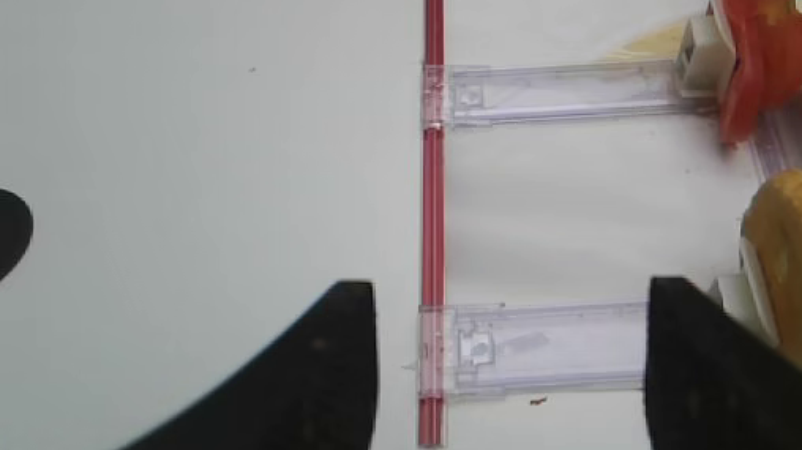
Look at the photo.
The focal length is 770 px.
whats the distance to the red strip at pixel column 433, row 163 from the gripper fingers 268 millimetres.
